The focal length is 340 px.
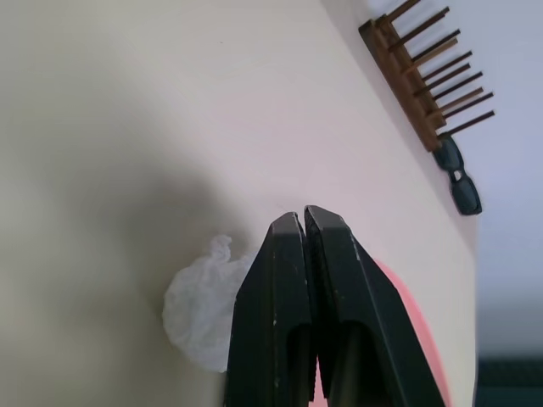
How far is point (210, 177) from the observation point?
18.7 centimetres

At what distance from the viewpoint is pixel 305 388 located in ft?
0.204

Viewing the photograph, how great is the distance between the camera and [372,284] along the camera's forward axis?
6.5 cm

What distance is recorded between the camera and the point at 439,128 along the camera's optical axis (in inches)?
24.01

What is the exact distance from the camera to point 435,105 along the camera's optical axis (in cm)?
59.7

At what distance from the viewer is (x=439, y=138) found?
571 millimetres

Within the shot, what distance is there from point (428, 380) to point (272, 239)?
1.53 inches

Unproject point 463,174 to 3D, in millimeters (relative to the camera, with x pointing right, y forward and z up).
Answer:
(347, 592, 51)

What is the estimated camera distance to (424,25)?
1.782 ft

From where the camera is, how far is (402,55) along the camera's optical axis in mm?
558

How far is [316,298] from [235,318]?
0.017 meters

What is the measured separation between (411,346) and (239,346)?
0.030 meters

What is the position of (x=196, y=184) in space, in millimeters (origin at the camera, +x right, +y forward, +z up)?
(-38, 177, 10)

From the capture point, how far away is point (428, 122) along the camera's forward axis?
57.0cm

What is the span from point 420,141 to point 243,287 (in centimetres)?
57.7

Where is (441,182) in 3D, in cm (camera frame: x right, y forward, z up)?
(30.7, 59.2, 3.6)
